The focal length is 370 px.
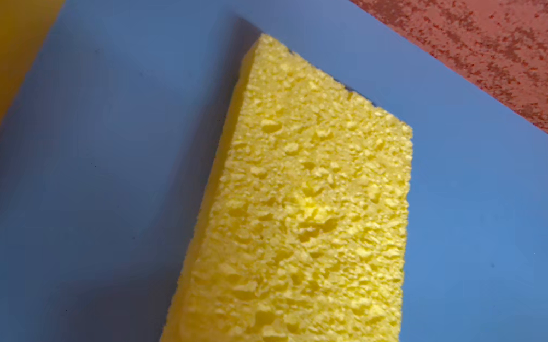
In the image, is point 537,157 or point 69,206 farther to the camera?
point 537,157

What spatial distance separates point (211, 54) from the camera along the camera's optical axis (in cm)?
15.0

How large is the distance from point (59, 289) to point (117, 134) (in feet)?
0.164

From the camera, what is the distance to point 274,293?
0.355 ft

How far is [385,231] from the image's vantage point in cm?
14.1

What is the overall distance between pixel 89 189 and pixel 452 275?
155 millimetres

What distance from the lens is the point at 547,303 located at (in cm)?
20.2

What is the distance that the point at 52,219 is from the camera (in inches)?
3.85

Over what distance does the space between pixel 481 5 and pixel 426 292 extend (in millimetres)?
196

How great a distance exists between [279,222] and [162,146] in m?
0.047

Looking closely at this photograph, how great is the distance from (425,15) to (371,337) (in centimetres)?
23.4

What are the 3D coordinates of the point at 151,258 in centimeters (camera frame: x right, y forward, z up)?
(-3.8, 10.9, -2.6)

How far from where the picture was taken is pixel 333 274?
0.400ft

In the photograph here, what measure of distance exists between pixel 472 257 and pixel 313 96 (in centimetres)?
10.7

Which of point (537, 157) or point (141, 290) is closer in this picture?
point (141, 290)

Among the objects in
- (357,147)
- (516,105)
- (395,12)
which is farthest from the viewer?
(516,105)

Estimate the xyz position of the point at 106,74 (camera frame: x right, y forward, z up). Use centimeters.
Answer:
(-5.8, 12.4, 3.1)

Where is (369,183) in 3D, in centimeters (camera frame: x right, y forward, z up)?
(3.4, 14.6, -0.5)

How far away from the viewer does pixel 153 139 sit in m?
0.124

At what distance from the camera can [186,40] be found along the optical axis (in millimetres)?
146

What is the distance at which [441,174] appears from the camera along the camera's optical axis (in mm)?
196

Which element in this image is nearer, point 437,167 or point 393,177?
point 393,177

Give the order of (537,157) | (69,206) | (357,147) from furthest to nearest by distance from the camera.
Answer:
(537,157)
(357,147)
(69,206)
